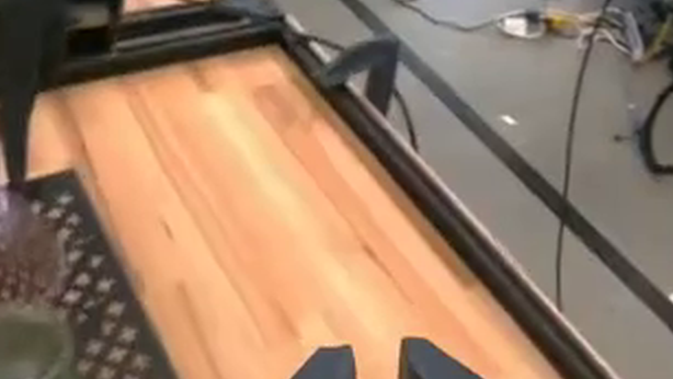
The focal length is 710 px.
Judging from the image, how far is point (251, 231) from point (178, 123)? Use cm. approx 14.4 cm
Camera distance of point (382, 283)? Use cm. Looks like 55.0 cm.
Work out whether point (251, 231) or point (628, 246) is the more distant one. It's point (628, 246).
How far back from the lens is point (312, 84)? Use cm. I'd say 72.2 cm.
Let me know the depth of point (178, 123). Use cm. It's 65.1 cm away.
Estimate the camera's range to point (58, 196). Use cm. Approximately 38.4 cm.
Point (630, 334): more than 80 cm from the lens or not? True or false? true
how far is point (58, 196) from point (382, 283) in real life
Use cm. The distance is about 26.0 cm.
